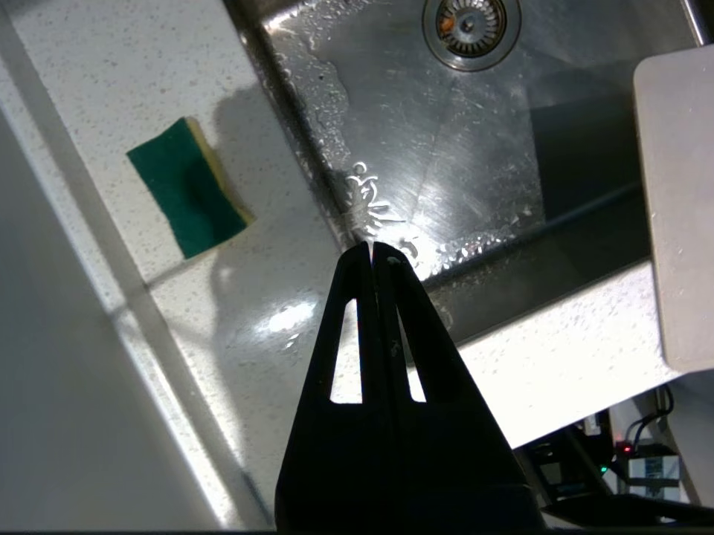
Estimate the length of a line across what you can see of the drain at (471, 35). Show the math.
Real span: about 10.9 cm
Edge pixels: (425, 35), (517, 35)
Span in pixels = 517 - 425 = 92 px
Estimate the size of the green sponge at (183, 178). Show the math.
Real span: about 9.7 cm
Edge pixels: (159, 135), (220, 242)
Span in pixels = sqrt((220 - 159)^2 + (242 - 135)^2) = 123 px
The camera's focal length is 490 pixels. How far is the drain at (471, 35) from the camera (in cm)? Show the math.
Distance from the camera = focal length * real span / span in pixels = 490 * 10.9 / 92 = 58.1 cm
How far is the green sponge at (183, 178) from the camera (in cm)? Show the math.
Distance from the camera = focal length * real span / span in pixels = 490 * 9.7 / 123 = 38.6 cm
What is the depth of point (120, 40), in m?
0.378
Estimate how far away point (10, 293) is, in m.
0.324
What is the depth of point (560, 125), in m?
0.582
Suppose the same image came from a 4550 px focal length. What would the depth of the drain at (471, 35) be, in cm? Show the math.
Distance from the camera = focal length * real span / span in pixels = 4550 * 10.9 / 92 = 539.1 cm
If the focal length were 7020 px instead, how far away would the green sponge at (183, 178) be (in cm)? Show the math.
Distance from the camera = focal length * real span / span in pixels = 7020 * 9.7 / 123 = 553.6 cm
